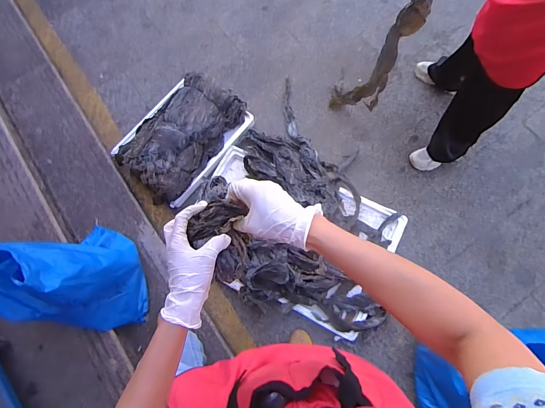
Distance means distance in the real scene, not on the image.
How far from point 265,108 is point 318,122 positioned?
282 millimetres

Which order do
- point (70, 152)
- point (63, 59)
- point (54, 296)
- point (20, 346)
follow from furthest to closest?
point (63, 59) > point (70, 152) > point (20, 346) > point (54, 296)

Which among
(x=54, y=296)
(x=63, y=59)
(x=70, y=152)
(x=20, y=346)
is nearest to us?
(x=54, y=296)

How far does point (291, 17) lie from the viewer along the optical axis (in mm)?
1935

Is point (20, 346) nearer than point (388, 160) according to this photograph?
Yes

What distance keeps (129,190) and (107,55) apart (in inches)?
34.42

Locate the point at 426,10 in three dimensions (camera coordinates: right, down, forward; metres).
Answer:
(0.473, -0.599, 1.062)

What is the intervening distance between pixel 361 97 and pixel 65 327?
1.56 m

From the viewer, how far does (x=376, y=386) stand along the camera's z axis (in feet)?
1.79

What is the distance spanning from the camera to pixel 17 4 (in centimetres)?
183.5

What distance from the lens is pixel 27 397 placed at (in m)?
1.16

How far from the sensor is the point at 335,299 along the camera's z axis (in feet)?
4.75

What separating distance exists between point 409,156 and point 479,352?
144.8 cm

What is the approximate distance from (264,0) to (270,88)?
61.2 centimetres

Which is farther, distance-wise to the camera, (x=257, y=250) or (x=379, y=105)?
(x=379, y=105)

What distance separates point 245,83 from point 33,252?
127.4 centimetres

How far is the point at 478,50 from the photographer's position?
1233mm

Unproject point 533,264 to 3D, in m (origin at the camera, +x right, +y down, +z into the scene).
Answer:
(1.169, 0.275, 1.581)

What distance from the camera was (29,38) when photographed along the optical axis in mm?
1697

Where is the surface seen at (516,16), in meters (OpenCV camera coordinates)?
(0.744, -0.575, 1.070)

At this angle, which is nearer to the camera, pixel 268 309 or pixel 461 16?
pixel 268 309

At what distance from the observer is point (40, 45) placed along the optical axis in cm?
174.3

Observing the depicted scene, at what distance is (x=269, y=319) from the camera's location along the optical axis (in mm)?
1453
